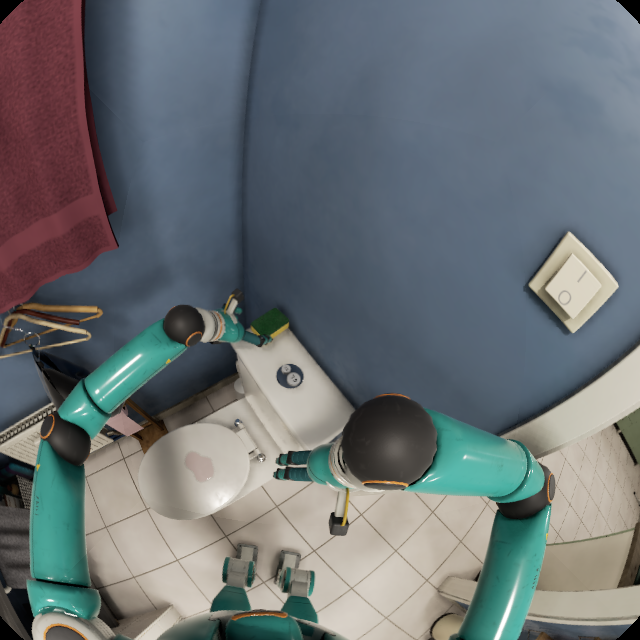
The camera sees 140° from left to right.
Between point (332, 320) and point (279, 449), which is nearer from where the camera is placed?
point (332, 320)

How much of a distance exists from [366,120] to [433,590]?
1902mm

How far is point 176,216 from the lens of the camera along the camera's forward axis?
1.912 ft

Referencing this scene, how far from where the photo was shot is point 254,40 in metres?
0.332

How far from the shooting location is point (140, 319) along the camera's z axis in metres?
0.722

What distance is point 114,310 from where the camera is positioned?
625mm

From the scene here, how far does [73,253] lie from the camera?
0.295m

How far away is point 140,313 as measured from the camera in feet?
2.319

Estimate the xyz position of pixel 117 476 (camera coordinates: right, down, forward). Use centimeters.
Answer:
(-107.3, 83.0, 92.2)

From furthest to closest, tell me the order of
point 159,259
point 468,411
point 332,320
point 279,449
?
point 279,449 → point 159,259 → point 332,320 → point 468,411

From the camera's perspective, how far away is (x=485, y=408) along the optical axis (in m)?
0.323

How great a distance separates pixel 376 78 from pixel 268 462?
1.085m

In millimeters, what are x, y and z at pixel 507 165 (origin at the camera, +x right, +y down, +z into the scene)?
(188, -155, 184)

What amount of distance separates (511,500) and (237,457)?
2.802ft

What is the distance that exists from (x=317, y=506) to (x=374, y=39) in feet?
5.147

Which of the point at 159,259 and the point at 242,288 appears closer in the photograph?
the point at 159,259

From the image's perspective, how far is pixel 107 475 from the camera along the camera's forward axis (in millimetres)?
904

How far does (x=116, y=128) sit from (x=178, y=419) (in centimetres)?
134.4

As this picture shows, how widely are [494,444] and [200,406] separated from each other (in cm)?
142.5

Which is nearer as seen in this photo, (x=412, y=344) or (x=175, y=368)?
(x=412, y=344)

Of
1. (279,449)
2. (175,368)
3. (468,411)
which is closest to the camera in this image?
(468,411)

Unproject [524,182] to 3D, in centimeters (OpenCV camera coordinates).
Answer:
(20.1, -13.5, 17.8)

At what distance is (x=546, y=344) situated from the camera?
220 millimetres
